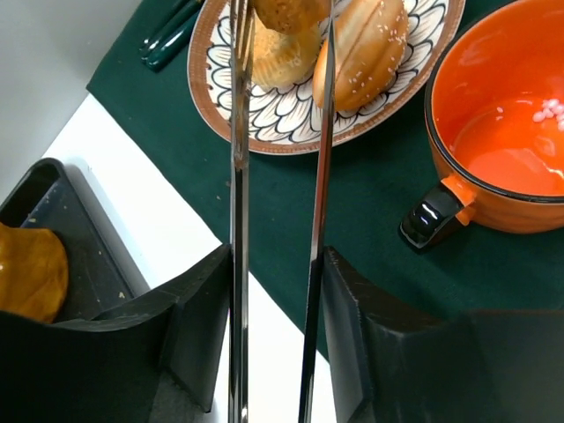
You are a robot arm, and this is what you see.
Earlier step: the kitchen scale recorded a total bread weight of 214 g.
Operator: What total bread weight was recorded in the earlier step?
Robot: The recorded total bread weight was 214 g.
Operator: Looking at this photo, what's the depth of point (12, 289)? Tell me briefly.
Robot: 29.7 cm, roughly.
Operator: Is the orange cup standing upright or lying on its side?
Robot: Standing upright
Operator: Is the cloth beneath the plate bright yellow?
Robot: No, the cloth is dark green.
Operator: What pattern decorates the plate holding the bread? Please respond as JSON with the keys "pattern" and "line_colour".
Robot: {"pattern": "petal-like or scale-like shapes", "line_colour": "black"}
